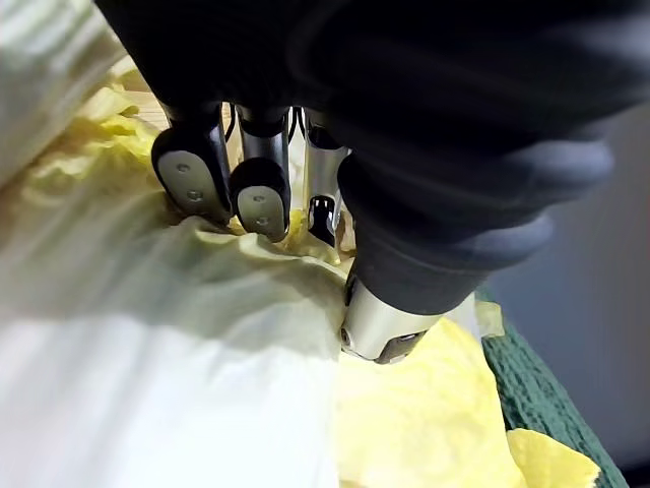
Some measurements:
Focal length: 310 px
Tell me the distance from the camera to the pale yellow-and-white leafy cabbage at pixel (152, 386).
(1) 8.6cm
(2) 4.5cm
(1)
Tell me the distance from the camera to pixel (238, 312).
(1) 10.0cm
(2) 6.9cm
(1)
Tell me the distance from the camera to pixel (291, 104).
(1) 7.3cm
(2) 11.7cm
(1)
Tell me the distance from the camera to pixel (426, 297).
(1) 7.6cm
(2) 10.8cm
(1)
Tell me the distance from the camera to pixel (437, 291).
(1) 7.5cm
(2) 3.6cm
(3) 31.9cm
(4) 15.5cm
(1)
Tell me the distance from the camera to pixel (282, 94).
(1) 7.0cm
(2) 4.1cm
(1)
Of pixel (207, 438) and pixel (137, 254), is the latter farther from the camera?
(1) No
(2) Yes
(2)
